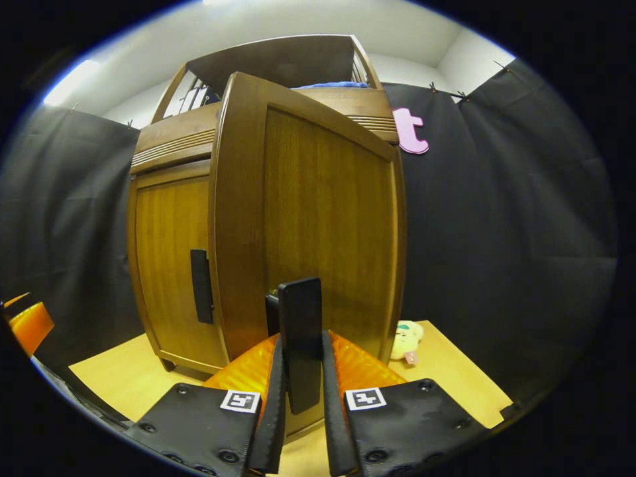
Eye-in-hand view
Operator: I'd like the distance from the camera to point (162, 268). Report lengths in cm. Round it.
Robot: 36
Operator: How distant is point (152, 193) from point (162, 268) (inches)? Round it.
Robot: 7
